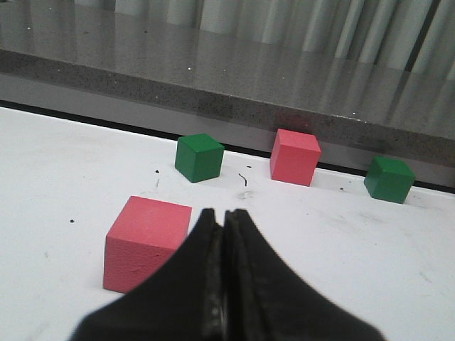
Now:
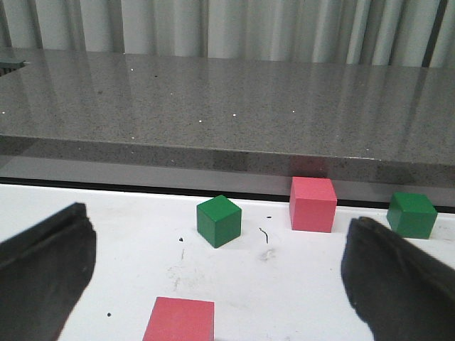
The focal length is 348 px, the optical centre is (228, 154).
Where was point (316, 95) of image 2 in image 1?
[305, 71]
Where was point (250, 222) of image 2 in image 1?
[230, 168]
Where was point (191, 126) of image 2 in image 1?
[180, 70]
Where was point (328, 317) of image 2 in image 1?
[302, 251]
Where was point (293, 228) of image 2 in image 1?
[272, 177]
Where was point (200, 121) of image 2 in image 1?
[189, 68]
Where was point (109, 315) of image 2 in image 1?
[72, 221]
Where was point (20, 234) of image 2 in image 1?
on the gripper
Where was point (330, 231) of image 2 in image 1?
[308, 185]
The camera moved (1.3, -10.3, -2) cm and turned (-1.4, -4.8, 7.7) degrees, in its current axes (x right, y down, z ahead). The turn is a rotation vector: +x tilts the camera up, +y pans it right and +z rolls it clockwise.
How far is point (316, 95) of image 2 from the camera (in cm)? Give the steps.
Match in image 1: (305, 71)
Lens distortion: small
Corrected for the turn = (305, 71) rotated by (1.4, 4.8, -7.7) degrees = (324, 48)
Disparity in y = 48 - 95 = -47 px
Pixels from centre = 48 - 154 = -106 px
Depth = (focal length · move down - pixels from centre · move ahead) / disparity = (348 · (-10.3) - (-106) · (-2)) / (-47) = (-3584.4 - 212) / (-47) = -3796.4 / (-47) = 80.8 cm
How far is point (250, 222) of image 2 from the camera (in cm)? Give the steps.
Match in image 1: (230, 168)
Lens distortion: small
Corrected for the turn = (230, 168) rotated by (1.4, 4.8, -7.7) degrees = (260, 157)
Disparity in y = 157 - 222 = -65 px
Pixels from centre = 157 - 154 = 3 px
Depth = (focal length · move down - pixels from centre · move ahead) / disparity = (348 · (-10.3) - 3 · (-2)) / (-65) = (-3584.4 - (-6)) / (-65) = -3578.4 / (-65) = 55.1 cm
